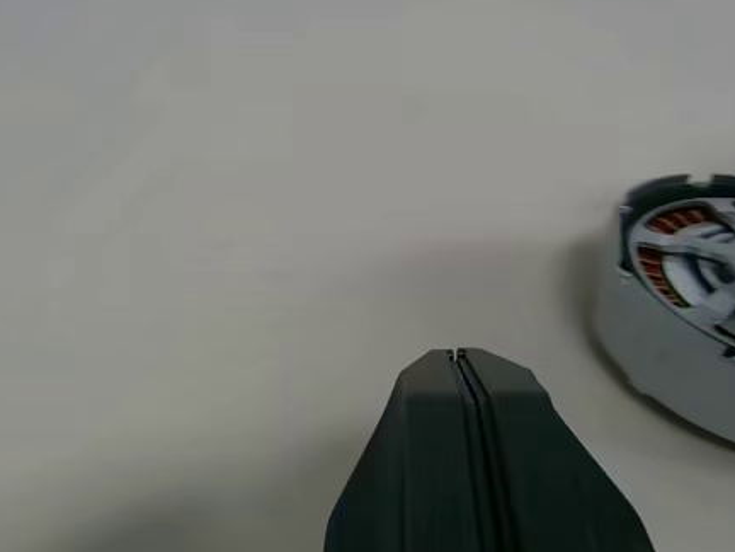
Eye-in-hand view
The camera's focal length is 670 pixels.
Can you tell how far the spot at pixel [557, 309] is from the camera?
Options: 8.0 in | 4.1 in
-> 8.0 in
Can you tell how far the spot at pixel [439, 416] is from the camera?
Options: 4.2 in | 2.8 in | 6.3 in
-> 2.8 in
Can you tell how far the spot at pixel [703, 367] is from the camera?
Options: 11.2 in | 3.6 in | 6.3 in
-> 6.3 in
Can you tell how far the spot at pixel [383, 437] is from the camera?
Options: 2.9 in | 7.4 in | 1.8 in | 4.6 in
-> 2.9 in
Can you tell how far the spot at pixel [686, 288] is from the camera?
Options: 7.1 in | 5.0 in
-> 7.1 in
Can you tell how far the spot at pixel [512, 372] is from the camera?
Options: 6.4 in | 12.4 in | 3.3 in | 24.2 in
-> 3.3 in
